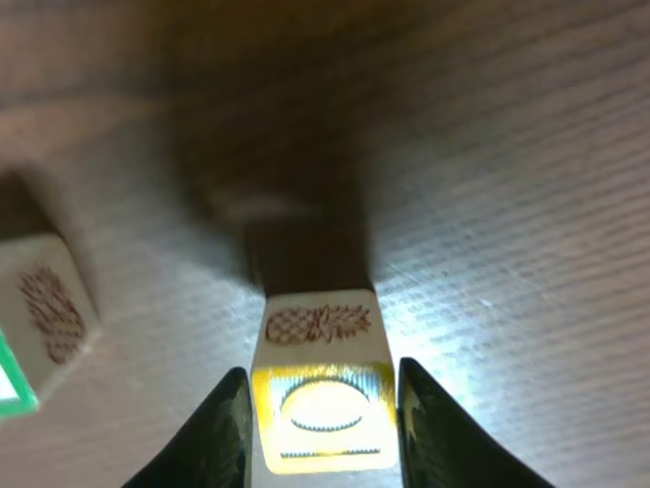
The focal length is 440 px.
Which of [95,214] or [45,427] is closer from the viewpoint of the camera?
[95,214]

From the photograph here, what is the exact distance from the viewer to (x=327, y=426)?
0.10 m

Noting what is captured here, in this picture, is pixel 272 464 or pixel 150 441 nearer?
pixel 272 464

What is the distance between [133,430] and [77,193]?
0.249 feet

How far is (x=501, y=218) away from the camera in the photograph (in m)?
0.11

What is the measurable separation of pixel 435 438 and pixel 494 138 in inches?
2.66

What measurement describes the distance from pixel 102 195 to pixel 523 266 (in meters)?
0.11

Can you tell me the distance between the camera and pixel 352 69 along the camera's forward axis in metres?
0.10

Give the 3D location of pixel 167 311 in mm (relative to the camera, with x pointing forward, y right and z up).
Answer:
(118, -43, -18)

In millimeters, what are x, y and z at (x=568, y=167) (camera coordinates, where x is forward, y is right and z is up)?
(105, 57, 18)

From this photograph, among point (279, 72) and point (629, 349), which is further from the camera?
point (629, 349)

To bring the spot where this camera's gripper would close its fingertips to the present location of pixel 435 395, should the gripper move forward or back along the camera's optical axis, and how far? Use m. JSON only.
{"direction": "back", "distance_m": 0.018}

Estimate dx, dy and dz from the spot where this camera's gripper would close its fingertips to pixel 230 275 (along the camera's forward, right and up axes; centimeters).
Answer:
(2.0, -2.2, 2.6)

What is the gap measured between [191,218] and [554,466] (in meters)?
0.14

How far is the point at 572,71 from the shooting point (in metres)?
0.10

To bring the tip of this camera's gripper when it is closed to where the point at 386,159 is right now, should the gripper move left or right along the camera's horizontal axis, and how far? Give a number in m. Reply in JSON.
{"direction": "right", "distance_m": 0.017}

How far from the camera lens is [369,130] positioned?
0.10 meters

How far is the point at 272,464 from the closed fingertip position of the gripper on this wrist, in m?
0.02

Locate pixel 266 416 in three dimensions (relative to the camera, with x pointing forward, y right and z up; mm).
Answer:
(94, -13, -37)

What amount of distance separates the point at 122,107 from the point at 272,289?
5.7 centimetres

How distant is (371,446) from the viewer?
98 millimetres

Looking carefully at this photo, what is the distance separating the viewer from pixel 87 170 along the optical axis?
104mm

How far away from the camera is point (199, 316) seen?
119mm

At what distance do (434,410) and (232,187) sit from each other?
6.6 centimetres

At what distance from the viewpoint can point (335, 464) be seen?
3.91 inches
